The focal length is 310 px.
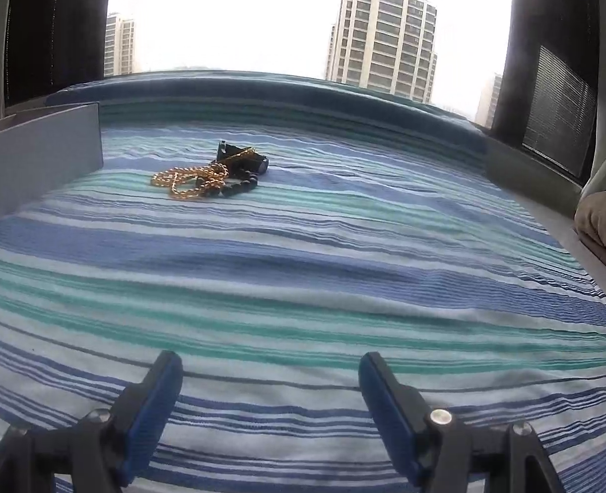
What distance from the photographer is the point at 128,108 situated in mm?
625

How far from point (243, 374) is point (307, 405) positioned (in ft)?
0.119

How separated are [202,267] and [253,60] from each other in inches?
30.84

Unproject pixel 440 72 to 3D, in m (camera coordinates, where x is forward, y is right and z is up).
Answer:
(0.776, 0.445, 0.548)

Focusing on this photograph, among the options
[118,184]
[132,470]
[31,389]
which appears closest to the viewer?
[132,470]

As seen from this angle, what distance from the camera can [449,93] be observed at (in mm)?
807

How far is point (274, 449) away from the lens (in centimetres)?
11.2

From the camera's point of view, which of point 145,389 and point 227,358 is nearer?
point 145,389

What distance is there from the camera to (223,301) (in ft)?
0.610

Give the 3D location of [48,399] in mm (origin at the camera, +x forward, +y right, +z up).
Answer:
(97, -124, -74)

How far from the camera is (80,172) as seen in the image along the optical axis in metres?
0.333

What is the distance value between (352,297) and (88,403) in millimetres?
177

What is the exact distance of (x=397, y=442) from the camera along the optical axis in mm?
73

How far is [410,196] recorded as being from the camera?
0.427 m

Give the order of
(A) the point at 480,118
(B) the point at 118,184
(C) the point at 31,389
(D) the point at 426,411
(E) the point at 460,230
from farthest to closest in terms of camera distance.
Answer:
(A) the point at 480,118, (E) the point at 460,230, (B) the point at 118,184, (C) the point at 31,389, (D) the point at 426,411

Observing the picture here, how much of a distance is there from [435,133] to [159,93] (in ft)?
2.268

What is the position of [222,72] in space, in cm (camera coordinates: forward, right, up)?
(71.3, -20.3, 47.8)

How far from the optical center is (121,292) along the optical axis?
0.173 metres

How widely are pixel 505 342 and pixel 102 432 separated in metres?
0.255

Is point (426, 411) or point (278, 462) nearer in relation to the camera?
point (426, 411)

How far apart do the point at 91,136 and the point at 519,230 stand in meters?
0.677

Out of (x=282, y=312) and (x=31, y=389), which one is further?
(x=282, y=312)

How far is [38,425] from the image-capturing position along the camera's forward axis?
0.275 ft
